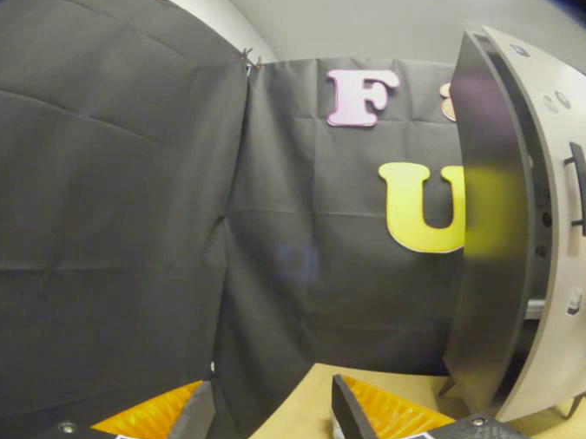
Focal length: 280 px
Input: Which sits in front relative to the camera, the surface at x=357, y=123 or the surface at x=463, y=109?
Output: The surface at x=463, y=109.
Input: Which sits in front relative to the camera, the surface at x=47, y=294 or the surface at x=250, y=409?
Output: The surface at x=47, y=294.
Input: Which sits in front relative to the camera, the surface at x=311, y=81 or the surface at x=394, y=241?
Output: The surface at x=394, y=241.
Input: Let me know whether the surface at x=398, y=319 is farther from the camera than 40 centimeters. Write 1 for yes and 0 for no.
Output: 1
Input: how far apart the surface at x=47, y=294 and the surface at x=398, y=319
In cm, please.
Output: 97.6 centimeters.
